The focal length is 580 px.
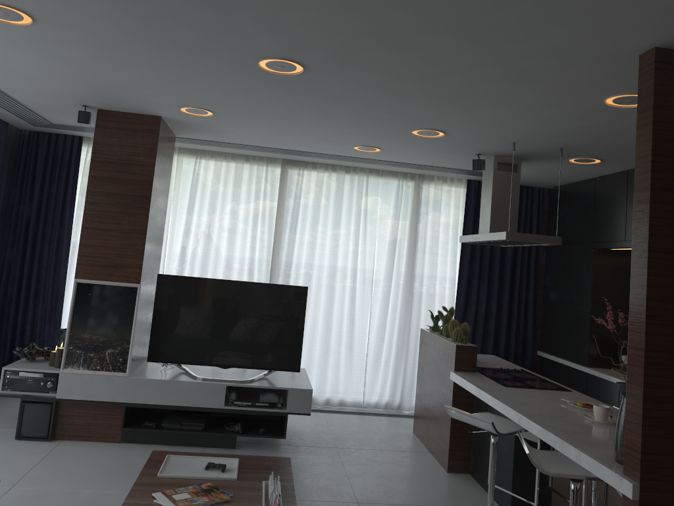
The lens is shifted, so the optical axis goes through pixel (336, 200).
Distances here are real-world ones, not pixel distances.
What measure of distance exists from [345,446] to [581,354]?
7.92ft

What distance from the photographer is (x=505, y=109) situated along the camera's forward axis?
361 cm

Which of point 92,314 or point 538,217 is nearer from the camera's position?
point 92,314

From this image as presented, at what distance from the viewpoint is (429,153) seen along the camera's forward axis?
17.0 feet

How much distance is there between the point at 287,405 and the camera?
4556 mm

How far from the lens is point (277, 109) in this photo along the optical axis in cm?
414

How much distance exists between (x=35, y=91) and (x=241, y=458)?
2970 mm

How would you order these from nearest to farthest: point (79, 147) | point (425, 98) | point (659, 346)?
1. point (659, 346)
2. point (425, 98)
3. point (79, 147)

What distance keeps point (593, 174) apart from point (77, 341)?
4.71 m

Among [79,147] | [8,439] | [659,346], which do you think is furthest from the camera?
[79,147]

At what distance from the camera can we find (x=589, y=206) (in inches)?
222

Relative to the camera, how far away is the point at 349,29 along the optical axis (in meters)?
2.60

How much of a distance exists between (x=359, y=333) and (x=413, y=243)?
44.6 inches

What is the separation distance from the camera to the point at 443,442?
15.0ft

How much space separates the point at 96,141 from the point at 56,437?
227 centimetres

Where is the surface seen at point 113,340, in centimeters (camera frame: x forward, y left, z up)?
(446, 171, -107)

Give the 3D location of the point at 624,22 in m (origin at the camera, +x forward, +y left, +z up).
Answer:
(2.29, -1.13, 0.70)

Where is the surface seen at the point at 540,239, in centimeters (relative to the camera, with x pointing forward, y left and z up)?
(440, -154, -29)

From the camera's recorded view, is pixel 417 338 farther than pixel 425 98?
Yes

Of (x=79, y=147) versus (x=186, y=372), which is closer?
(x=186, y=372)

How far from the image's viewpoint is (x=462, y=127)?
4.16m

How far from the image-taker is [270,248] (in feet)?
20.3

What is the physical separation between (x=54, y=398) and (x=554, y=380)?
15.2 ft
